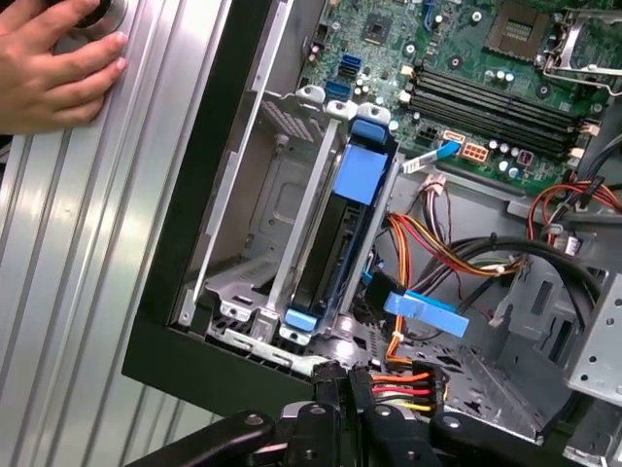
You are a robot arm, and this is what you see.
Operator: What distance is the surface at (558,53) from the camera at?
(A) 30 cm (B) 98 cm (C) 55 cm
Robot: A
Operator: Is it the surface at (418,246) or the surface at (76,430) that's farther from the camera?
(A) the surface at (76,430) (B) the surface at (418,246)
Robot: A
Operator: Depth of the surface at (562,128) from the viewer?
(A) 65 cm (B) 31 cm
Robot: B
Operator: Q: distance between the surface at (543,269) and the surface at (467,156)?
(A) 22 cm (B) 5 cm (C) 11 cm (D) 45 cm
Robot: C
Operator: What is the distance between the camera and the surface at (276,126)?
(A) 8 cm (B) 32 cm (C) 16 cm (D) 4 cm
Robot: B
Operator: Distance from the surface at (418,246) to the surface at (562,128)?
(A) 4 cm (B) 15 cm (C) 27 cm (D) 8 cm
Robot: B
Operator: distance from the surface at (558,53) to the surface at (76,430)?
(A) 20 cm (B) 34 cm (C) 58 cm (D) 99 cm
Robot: C
